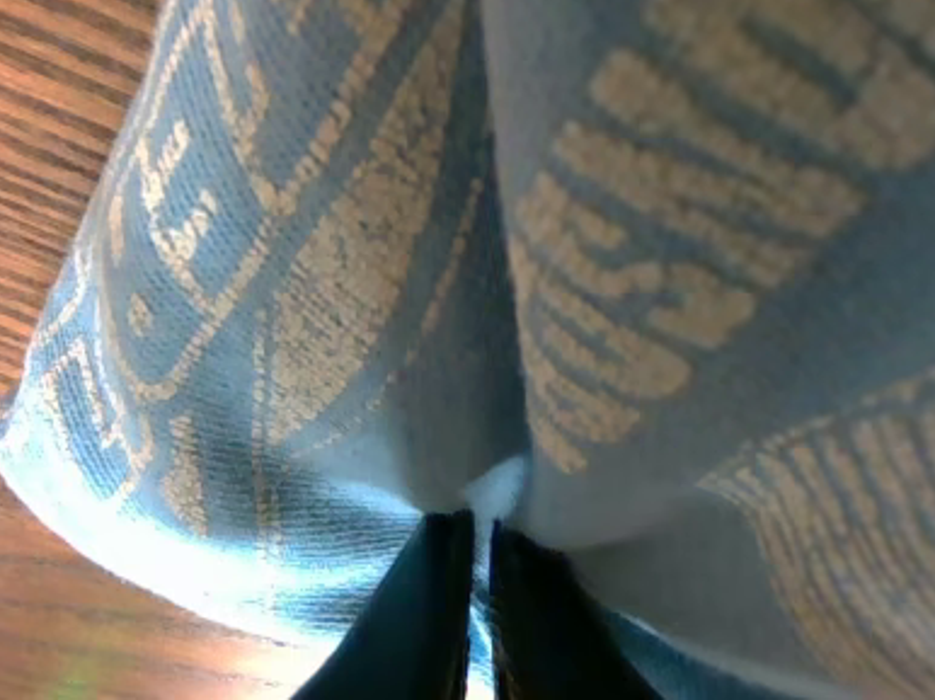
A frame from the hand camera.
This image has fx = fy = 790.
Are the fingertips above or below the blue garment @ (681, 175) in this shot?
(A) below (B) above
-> A
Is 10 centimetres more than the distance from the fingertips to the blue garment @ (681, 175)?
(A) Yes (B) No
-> A
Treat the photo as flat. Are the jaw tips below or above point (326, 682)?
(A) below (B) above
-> B
